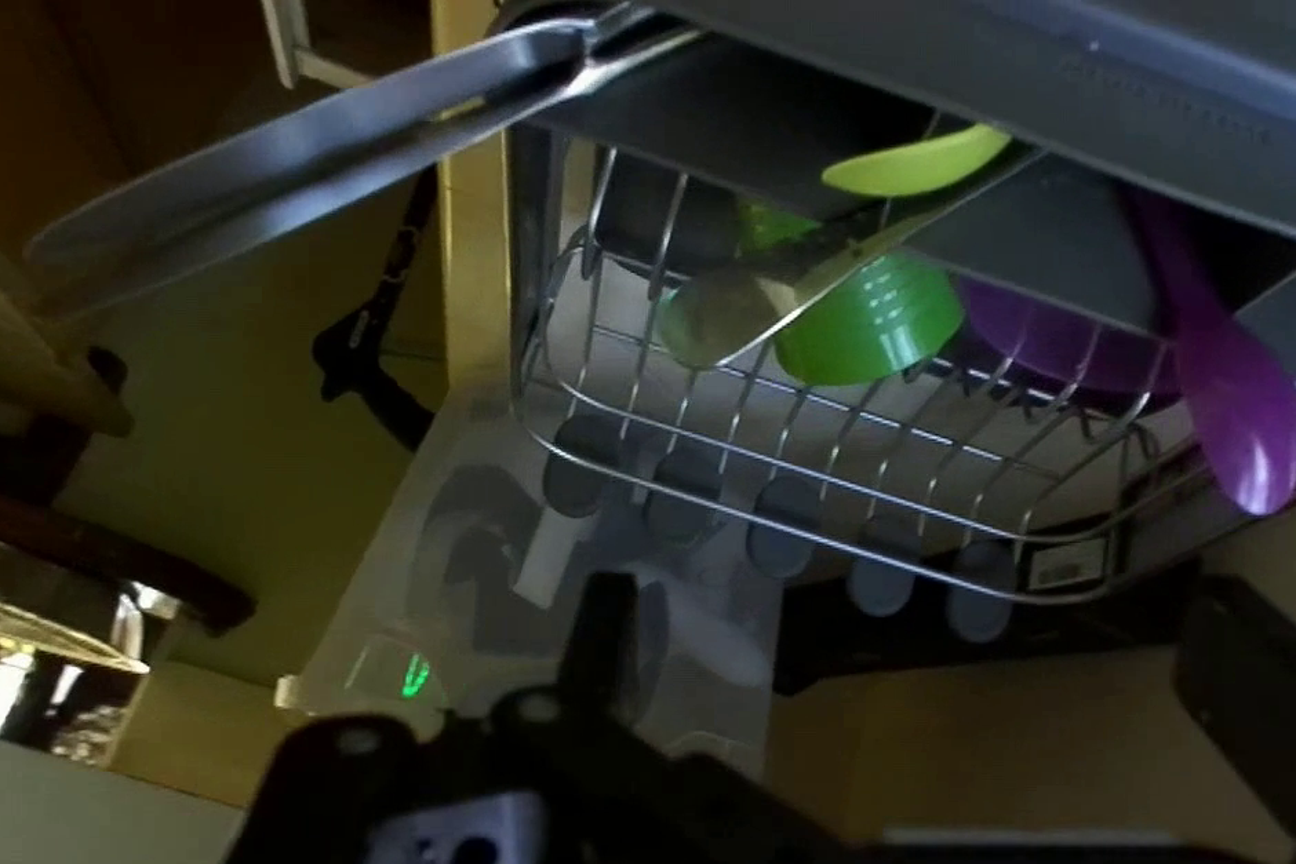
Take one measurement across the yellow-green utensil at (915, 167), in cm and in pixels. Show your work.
Real size: about 3.8 cm
Endpoints: (839, 189), (1010, 141)
Size in pixels = sqrt((1010 - 839)^2 + (189 - 141)^2) = 178 px
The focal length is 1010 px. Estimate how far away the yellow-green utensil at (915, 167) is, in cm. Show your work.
Distance from the camera = focal length * real size / size in pixels = 1010 * 3.8 / 178 = 21.6 cm
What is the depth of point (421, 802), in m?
0.108
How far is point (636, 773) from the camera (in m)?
0.096
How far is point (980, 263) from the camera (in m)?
0.261
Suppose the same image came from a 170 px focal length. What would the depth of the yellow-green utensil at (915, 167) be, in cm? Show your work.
Distance from the camera = focal length * real size / size in pixels = 170 * 3.8 / 178 = 3.6 cm
